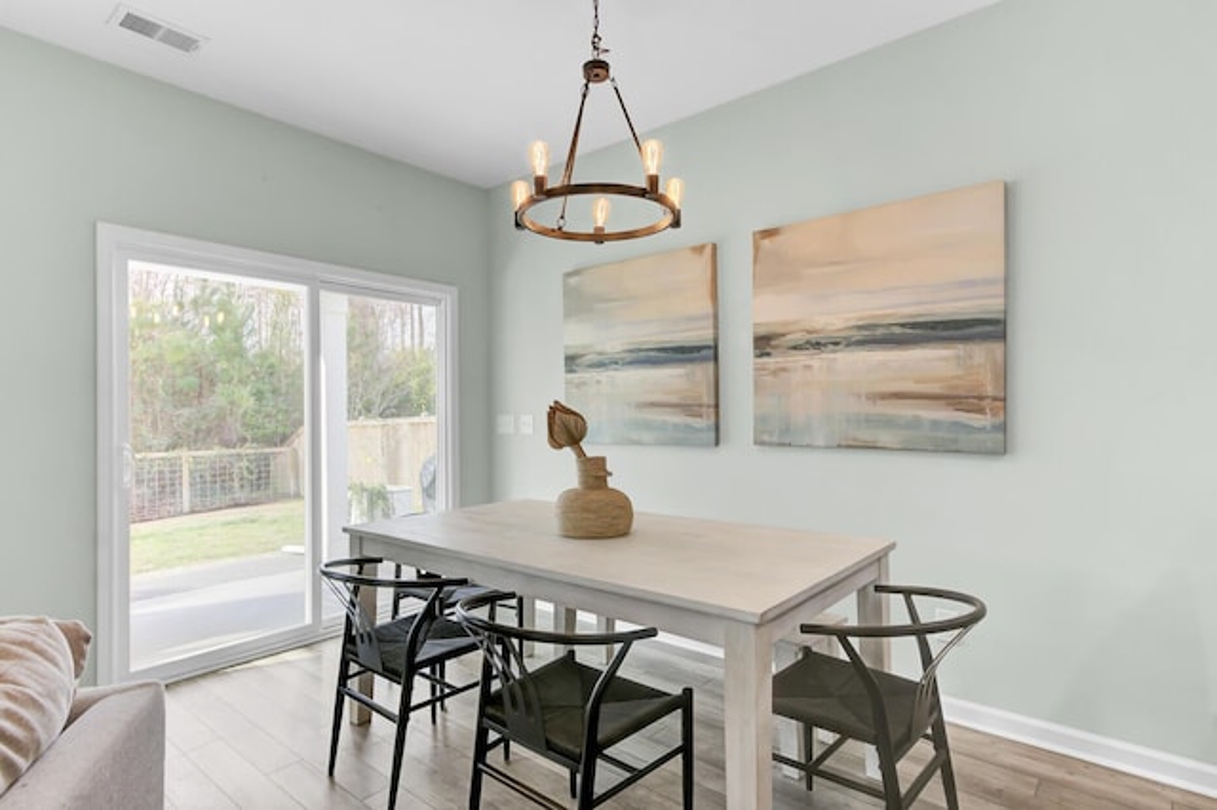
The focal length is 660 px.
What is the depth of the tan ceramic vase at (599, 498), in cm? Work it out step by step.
Endpoints: (594, 456), (594, 539)
Real size ≈ 27.6 cm
Apparent size = 539 - 456 = 83 px
Distance = focal length × real size / apparent size = 660 × 27.6 / 83 = 219.5 cm
